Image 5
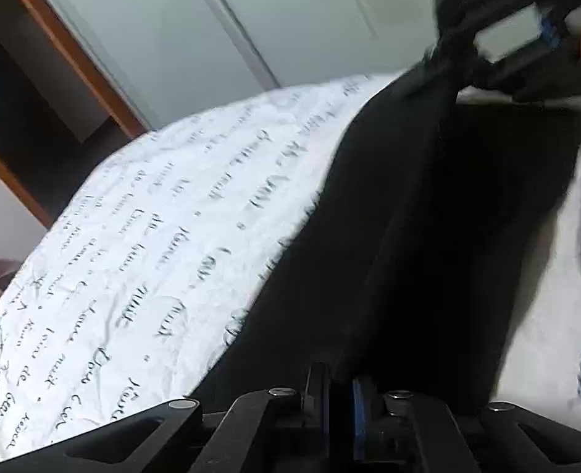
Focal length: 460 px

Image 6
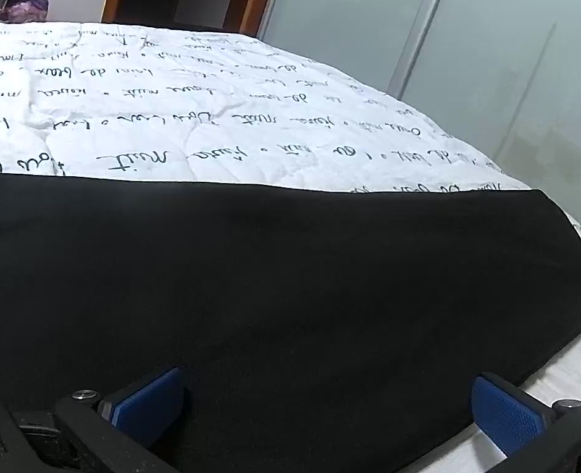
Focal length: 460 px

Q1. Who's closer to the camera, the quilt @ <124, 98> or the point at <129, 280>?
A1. The point at <129, 280>.

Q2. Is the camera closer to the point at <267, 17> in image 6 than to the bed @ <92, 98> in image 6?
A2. No.

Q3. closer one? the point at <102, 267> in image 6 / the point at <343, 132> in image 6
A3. The point at <102, 267> in image 6.

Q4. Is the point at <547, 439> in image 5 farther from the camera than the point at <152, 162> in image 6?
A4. No.

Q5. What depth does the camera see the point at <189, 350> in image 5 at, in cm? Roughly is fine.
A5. Roughly 26 cm.

